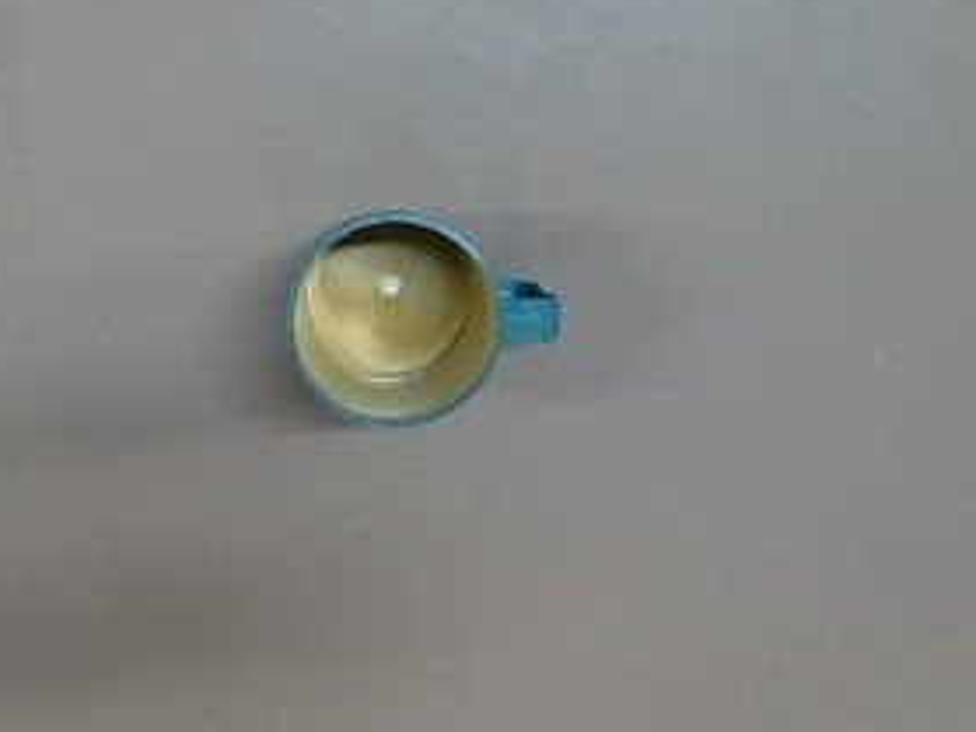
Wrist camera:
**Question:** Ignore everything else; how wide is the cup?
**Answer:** 9.4 centimeters

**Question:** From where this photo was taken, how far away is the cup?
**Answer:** 60.3 centimeters

